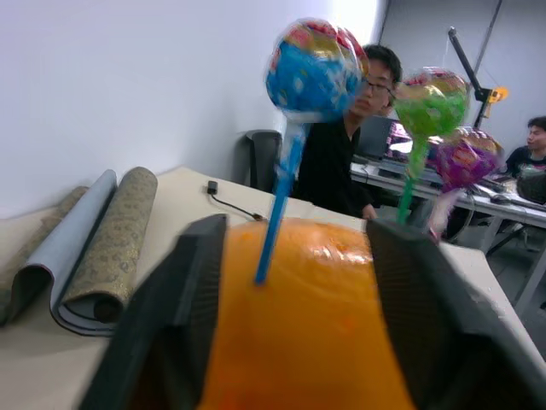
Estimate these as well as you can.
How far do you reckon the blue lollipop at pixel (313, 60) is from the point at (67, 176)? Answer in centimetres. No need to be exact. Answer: Approximately 62 cm.
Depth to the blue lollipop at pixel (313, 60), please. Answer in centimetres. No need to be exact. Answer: It's 10 cm away.
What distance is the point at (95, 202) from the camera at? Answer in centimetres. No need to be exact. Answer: It's about 53 cm away.
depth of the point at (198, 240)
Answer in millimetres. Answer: Roughly 78 mm.
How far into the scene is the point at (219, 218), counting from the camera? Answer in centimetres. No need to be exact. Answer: The depth is 10 cm.
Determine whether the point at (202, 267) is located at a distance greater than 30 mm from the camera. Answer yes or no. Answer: Yes.
